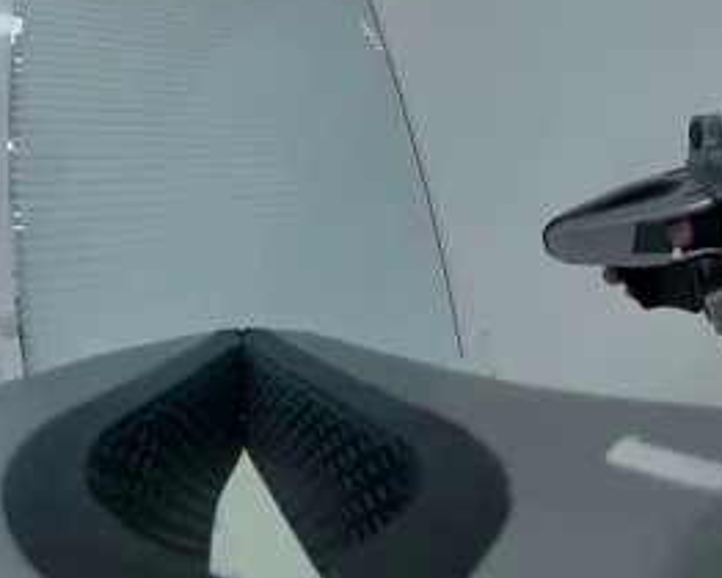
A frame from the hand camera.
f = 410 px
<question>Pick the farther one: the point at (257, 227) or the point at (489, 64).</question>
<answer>the point at (489, 64)</answer>
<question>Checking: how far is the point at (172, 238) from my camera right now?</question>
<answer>69 cm</answer>
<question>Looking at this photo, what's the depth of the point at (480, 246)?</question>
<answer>134 cm</answer>
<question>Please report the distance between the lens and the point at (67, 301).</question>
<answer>57 cm</answer>
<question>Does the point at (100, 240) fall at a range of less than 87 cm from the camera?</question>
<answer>yes</answer>
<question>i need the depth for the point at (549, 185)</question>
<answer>121 cm</answer>
